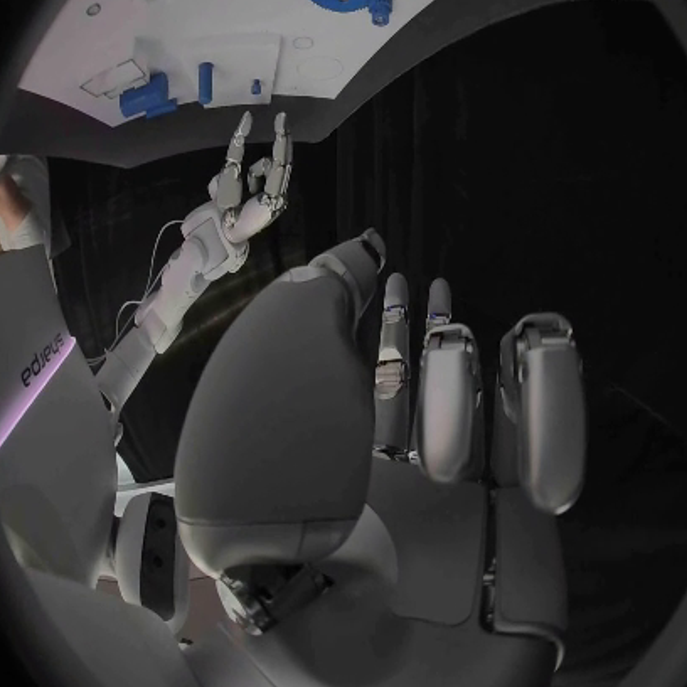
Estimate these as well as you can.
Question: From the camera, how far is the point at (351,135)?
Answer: About 70.9 centimeters

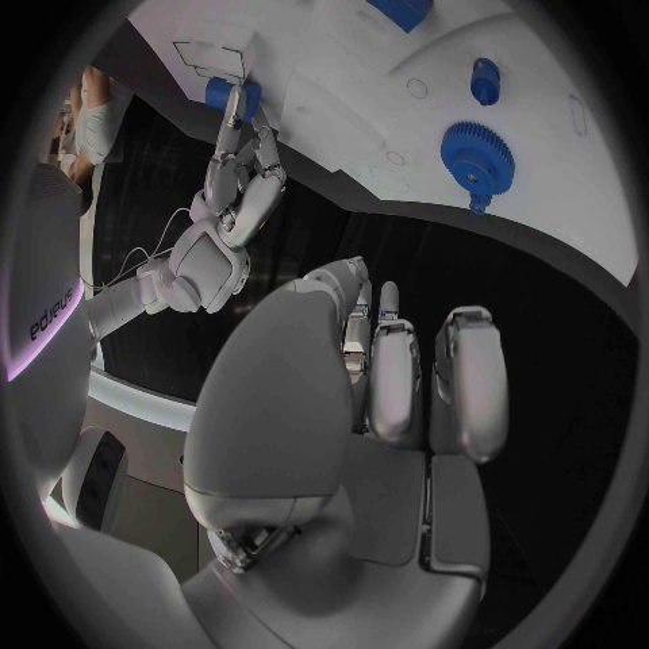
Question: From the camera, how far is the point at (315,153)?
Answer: About 22.5 centimeters

